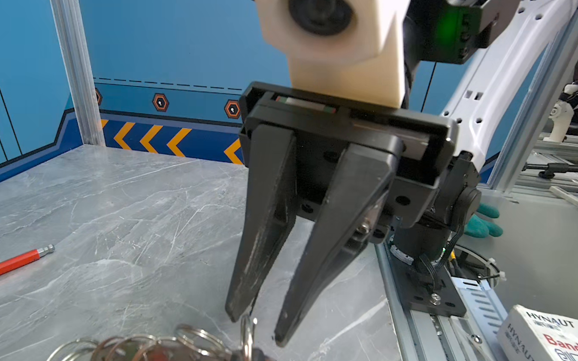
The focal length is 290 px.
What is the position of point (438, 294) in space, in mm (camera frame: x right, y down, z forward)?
(180, 133, 377)

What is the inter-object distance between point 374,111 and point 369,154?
0.025 m

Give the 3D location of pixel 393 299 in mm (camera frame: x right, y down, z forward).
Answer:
(124, 138, 367)

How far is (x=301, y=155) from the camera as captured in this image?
0.149 metres

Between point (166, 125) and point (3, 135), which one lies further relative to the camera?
point (166, 125)

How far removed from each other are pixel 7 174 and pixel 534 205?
43.18 inches

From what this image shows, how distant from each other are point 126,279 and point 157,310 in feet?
0.219

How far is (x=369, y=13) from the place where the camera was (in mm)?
86

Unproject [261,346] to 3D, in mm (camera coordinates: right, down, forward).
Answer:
(-29, 158, 283)

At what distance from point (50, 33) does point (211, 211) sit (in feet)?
1.889

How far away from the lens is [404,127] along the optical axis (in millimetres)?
142

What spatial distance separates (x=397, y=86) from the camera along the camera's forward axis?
139mm

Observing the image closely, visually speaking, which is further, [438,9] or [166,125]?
[166,125]

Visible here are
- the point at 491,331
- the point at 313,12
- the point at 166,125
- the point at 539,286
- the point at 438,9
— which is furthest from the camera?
the point at 166,125

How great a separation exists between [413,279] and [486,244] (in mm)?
189

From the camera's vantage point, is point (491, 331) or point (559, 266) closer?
point (491, 331)

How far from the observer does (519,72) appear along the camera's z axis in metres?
0.367

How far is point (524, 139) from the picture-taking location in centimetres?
65.9

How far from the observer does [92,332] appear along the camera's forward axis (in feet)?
0.863

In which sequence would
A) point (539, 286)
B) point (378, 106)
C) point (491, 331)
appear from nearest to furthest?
point (378, 106), point (491, 331), point (539, 286)

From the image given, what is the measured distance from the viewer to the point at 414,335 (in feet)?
1.076

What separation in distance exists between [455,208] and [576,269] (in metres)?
0.271

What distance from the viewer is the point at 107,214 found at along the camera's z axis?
44.2 centimetres
